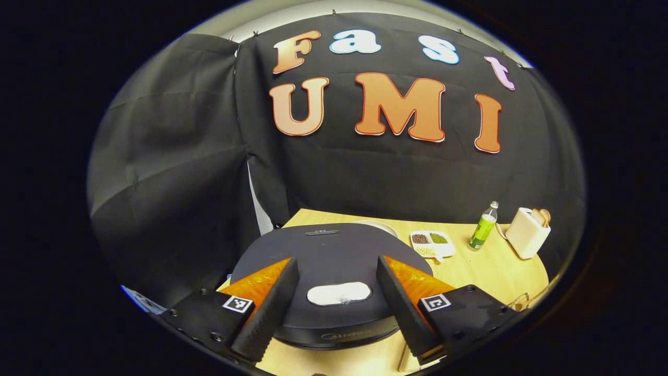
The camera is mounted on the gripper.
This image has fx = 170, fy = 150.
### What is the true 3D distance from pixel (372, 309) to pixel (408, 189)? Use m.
about 0.62 m

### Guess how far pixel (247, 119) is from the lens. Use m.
about 0.76 m

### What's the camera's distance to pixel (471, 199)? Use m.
about 0.53 m

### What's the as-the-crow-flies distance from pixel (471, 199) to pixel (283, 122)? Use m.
about 0.95 m

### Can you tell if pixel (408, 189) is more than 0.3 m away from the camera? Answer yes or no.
yes

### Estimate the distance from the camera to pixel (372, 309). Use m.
about 0.10 m

